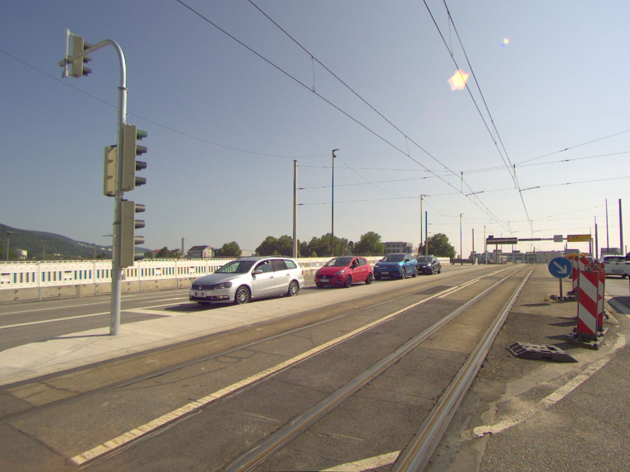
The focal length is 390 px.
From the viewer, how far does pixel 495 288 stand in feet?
48.0

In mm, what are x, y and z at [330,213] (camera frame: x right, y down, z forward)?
(1664, -2238, 40843)

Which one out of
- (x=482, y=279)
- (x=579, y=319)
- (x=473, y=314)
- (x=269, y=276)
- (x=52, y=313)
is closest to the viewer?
(x=579, y=319)

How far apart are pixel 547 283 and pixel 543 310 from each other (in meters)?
7.95

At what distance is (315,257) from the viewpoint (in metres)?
32.4

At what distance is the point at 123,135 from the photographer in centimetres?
693

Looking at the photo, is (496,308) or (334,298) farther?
(334,298)

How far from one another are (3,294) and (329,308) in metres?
12.4

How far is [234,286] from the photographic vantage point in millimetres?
11292

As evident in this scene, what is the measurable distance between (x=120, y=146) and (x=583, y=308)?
8551mm

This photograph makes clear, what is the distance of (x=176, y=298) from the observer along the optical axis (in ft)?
46.3

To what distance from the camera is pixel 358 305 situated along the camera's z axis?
10.4m

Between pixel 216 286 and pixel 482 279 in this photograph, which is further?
pixel 482 279

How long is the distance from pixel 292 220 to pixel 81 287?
789 inches

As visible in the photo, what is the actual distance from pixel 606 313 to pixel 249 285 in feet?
30.4

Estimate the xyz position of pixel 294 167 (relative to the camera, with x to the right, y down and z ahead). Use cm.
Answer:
(-188, -589, 3490)

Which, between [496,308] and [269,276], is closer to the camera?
[496,308]

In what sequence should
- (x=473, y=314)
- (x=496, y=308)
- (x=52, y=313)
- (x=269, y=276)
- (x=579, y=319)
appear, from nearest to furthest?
(x=579, y=319)
(x=473, y=314)
(x=496, y=308)
(x=52, y=313)
(x=269, y=276)

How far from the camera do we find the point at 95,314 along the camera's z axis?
10.4m

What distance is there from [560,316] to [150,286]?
1724 centimetres

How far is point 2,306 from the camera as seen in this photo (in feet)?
41.9

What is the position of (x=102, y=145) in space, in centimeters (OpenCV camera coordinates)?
(-386, -157, 700)

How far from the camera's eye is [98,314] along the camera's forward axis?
10368 mm
